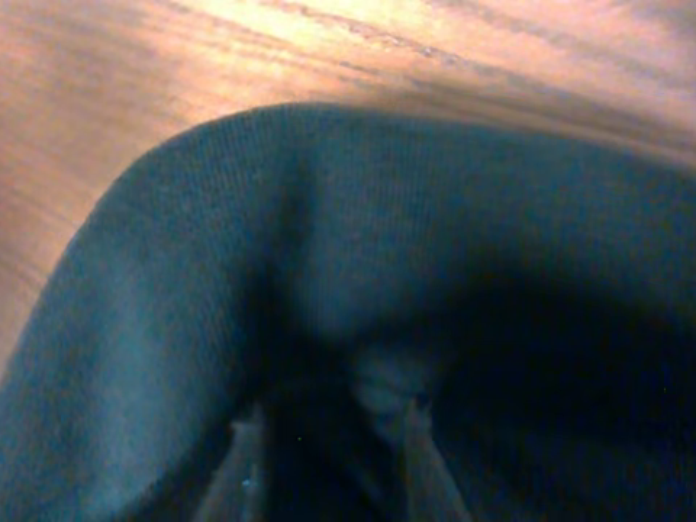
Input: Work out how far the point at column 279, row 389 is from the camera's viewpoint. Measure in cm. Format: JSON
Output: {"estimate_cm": 11.1}
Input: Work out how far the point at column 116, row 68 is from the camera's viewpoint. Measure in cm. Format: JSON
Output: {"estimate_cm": 14.6}
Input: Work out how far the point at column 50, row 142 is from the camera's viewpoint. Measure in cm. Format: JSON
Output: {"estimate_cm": 15.2}
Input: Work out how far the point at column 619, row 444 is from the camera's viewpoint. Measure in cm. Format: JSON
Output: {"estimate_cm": 9.1}
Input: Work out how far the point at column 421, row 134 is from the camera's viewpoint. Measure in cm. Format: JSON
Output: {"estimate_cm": 10.4}
